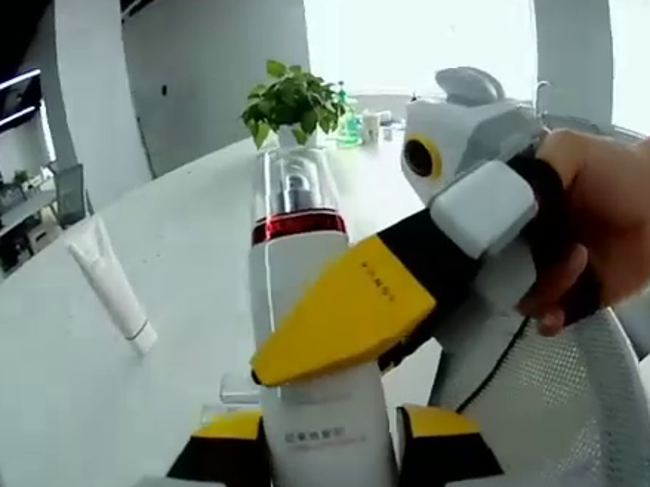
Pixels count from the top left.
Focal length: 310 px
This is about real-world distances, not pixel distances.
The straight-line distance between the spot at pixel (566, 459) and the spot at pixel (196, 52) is 3.44m.
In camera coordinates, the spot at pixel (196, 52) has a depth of 2.47m.
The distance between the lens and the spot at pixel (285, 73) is 1.02m.
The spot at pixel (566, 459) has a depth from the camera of 0.16m.
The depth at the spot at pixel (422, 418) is 0.09m.
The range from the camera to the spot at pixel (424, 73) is 2.00m.
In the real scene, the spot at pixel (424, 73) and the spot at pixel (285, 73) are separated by 1.47m, point to point.
